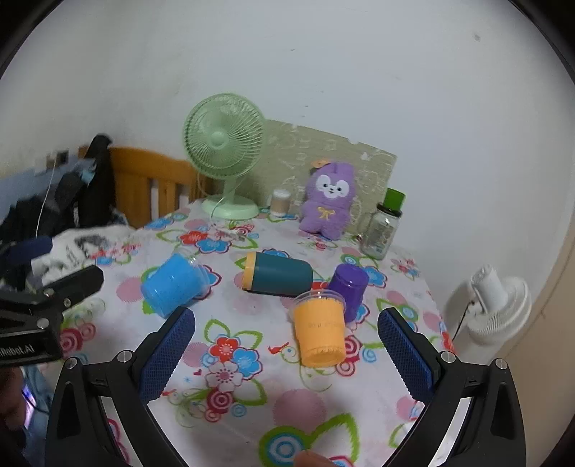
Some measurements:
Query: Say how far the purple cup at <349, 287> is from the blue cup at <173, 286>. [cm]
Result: Looks like 23 cm.
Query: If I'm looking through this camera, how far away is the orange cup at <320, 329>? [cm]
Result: 23 cm or so.
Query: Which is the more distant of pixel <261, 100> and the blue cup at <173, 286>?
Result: Pixel <261, 100> is further.
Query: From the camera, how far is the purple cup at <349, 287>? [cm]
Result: About 29 cm from the camera.
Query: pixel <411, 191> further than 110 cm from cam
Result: Nope.
